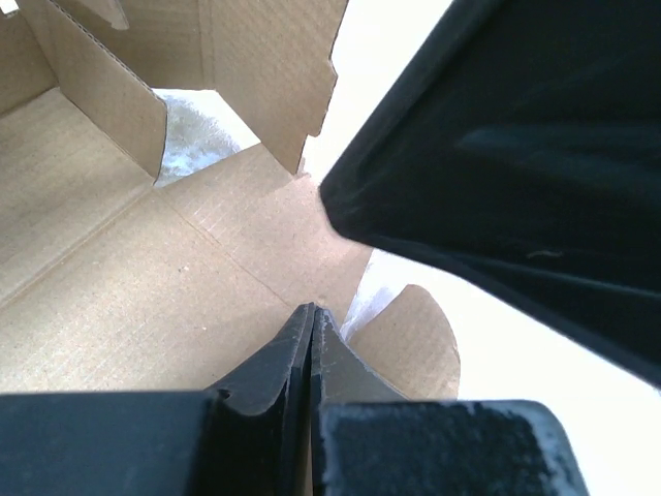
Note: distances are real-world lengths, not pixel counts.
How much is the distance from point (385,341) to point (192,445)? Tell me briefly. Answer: Roughly 4.9 in in a straight line.
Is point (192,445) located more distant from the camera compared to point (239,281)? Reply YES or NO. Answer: NO
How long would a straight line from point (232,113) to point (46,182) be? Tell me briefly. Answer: Around 2.8 in, point to point.
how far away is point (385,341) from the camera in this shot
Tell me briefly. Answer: It's roughly 6.0 in from the lens.
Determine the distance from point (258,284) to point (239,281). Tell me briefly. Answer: Somewhere around 0.3 in.
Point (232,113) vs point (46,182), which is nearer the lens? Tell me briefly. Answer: Point (46,182) is closest.
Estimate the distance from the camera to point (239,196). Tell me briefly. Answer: Maybe 6.2 in.
